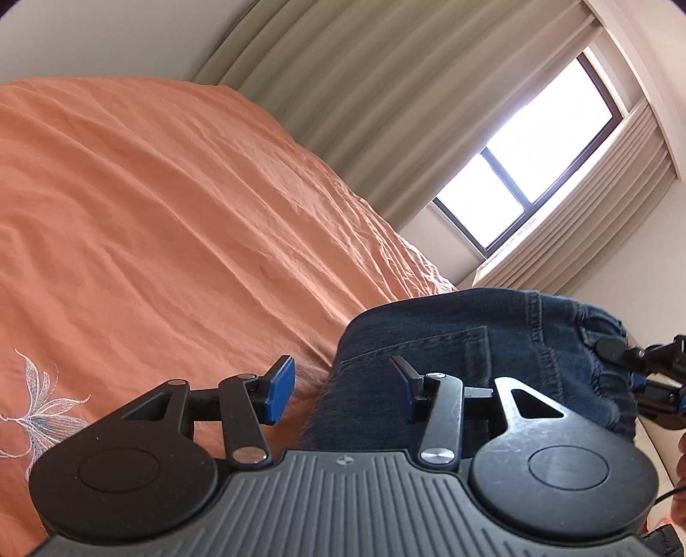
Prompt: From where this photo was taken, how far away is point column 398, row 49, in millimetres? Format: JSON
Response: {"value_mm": 1203}

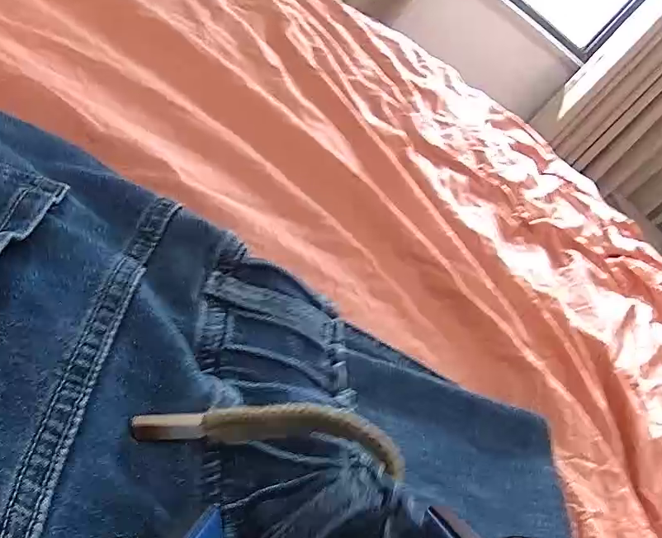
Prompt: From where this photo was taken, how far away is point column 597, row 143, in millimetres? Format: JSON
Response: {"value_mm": 1750}

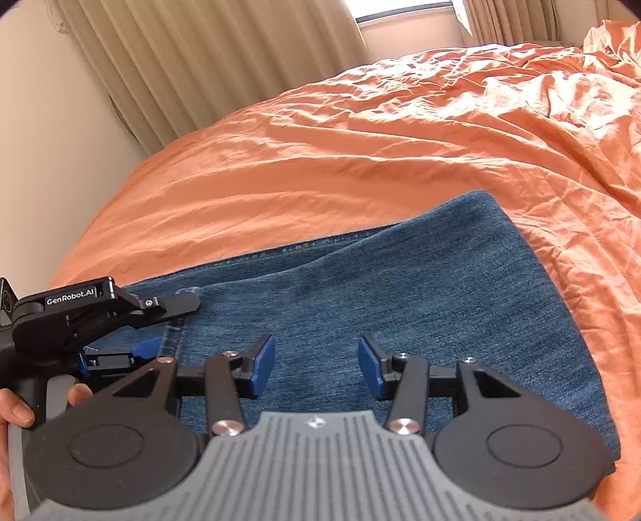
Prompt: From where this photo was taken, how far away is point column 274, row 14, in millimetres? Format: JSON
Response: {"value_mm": 1043}

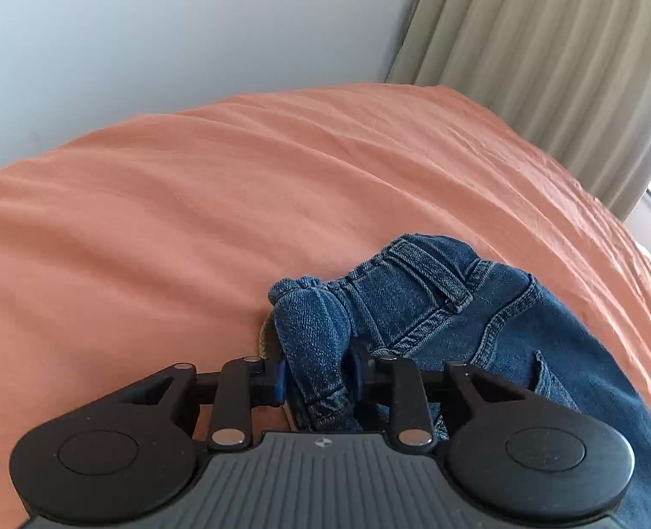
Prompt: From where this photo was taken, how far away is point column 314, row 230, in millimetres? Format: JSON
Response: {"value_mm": 210}

